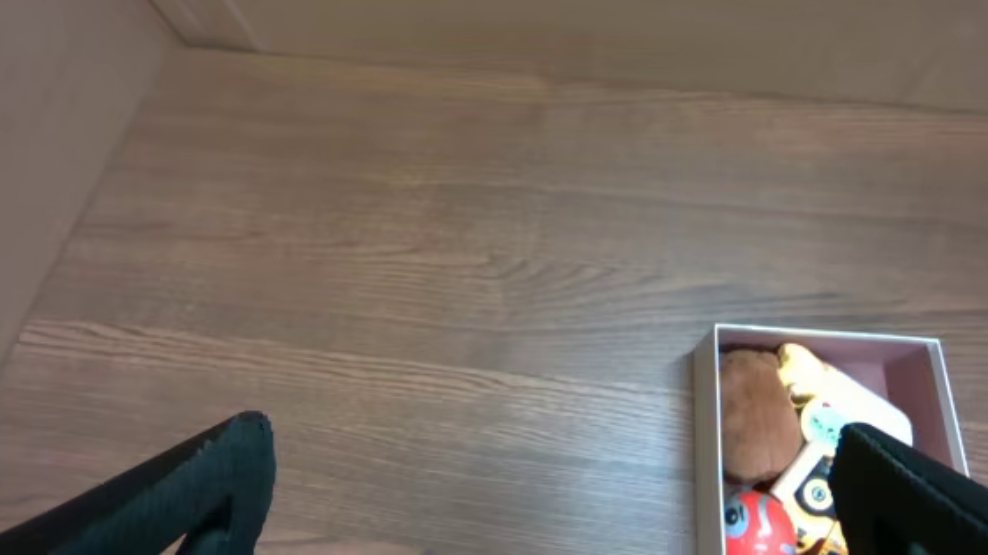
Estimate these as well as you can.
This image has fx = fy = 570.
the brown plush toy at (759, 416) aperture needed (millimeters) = 64
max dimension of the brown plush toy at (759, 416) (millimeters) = 104
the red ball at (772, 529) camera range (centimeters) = 43
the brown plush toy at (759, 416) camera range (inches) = 19
